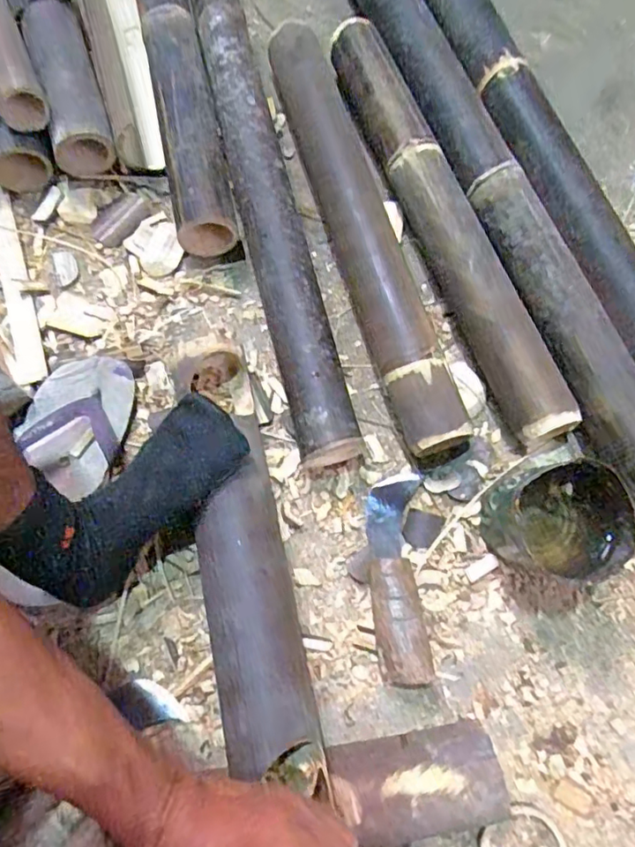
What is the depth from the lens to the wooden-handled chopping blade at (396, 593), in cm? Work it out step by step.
Edges: (392, 476), (407, 687)
True span parallel to the image plane ≈ 21.0 cm
Span in pixels = √((407 - 392)² + (687 - 476)²) = 212 px
Focal length ≈ 560 px
Depth = focal length · true span / span in pixels = 560 · 21.0 / 212 = 55.5 cm
